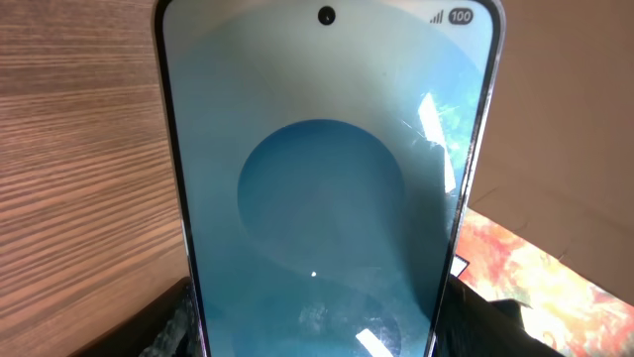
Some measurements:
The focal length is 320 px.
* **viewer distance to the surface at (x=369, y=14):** 6.7 centimeters
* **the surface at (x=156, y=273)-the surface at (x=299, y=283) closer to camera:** the surface at (x=299, y=283)
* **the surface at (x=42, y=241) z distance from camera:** 20.9 centimeters
